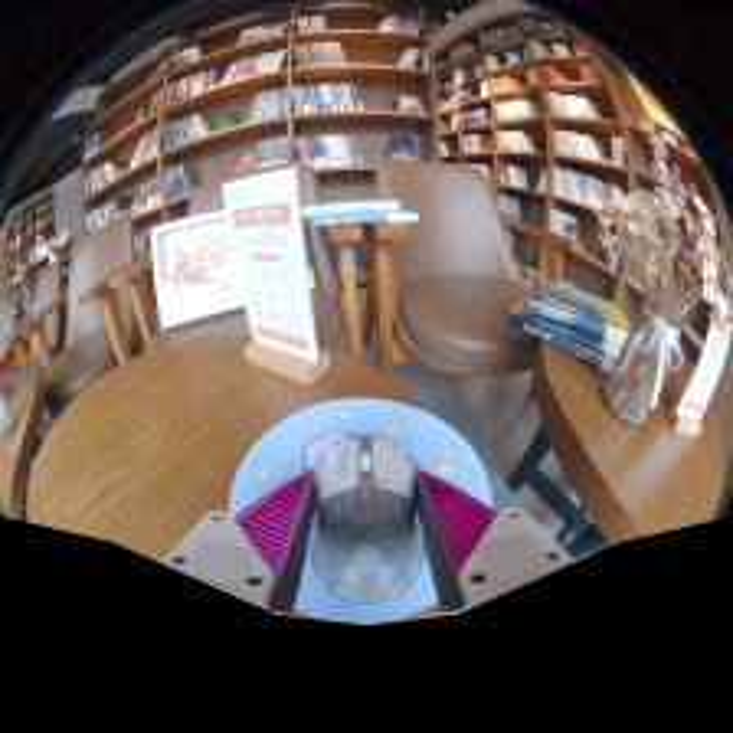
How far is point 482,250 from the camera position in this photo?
872 millimetres

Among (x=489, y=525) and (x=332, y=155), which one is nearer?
(x=489, y=525)

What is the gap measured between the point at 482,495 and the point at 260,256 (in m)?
0.288

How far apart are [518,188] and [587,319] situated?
245.4cm

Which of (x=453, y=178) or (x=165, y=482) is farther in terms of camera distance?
(x=453, y=178)

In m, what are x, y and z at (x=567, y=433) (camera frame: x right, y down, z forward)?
(0.211, 0.072, 0.240)

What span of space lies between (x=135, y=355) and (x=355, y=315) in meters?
0.710

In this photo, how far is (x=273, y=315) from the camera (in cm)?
29.4

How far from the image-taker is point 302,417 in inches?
10.21

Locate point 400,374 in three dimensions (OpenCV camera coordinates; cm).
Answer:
(14.2, 3.9, 118.5)

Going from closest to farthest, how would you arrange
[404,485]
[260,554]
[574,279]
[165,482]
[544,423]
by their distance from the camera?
[260,554]
[404,485]
[165,482]
[544,423]
[574,279]

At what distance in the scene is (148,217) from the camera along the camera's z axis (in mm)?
1390

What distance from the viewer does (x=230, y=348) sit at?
0.360m

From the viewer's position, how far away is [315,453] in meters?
0.226

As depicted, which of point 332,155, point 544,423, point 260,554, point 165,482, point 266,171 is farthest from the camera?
point 332,155

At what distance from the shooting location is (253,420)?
0.848 ft

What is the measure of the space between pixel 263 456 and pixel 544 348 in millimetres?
375

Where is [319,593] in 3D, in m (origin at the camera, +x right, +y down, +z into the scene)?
(-0.030, 0.143, 0.133)

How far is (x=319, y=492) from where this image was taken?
16.8 centimetres

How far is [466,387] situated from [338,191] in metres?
1.509

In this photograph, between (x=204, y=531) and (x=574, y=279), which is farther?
(x=574, y=279)

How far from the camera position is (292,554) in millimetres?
88

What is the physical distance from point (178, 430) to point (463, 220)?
962mm
